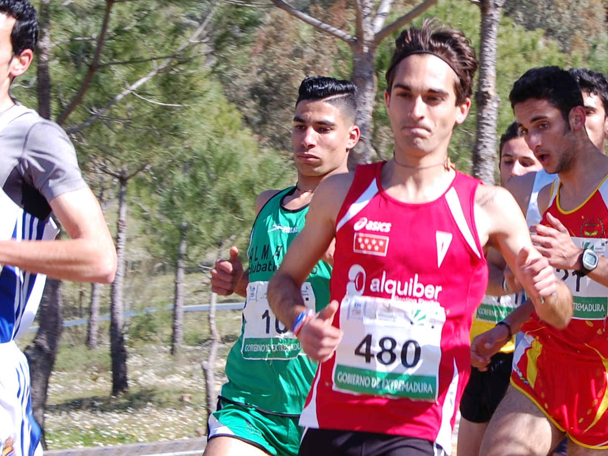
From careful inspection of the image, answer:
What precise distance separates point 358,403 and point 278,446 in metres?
1.05

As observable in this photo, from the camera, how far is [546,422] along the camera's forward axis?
3979mm

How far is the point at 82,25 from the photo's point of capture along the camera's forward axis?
1508 centimetres

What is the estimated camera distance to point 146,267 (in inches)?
1369

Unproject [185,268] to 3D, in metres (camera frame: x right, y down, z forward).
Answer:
(-2.27, 0.78, 23.35)

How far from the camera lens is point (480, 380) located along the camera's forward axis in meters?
4.99

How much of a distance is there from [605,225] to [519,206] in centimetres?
34

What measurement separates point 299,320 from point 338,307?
132 mm

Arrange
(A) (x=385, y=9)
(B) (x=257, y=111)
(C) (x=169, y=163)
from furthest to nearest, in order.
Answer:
(B) (x=257, y=111) → (C) (x=169, y=163) → (A) (x=385, y=9)

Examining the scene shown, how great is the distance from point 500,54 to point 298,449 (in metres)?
15.1

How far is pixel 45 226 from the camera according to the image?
12.0ft

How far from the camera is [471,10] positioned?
58.7ft

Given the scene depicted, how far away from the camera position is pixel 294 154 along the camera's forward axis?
4.68m

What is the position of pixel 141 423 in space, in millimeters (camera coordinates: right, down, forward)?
(-2234, 2719, 17029)

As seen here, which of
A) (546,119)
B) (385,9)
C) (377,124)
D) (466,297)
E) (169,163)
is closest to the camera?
(466,297)

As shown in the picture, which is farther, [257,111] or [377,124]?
[257,111]

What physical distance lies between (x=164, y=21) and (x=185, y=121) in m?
2.55

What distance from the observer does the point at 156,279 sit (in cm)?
4107

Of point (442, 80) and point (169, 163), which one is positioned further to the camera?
point (169, 163)

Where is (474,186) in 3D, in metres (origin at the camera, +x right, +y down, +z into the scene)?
(0.49, -0.12, 3.34)

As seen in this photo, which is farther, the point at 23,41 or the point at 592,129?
the point at 592,129

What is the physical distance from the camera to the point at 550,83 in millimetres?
4004

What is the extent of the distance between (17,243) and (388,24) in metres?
7.59
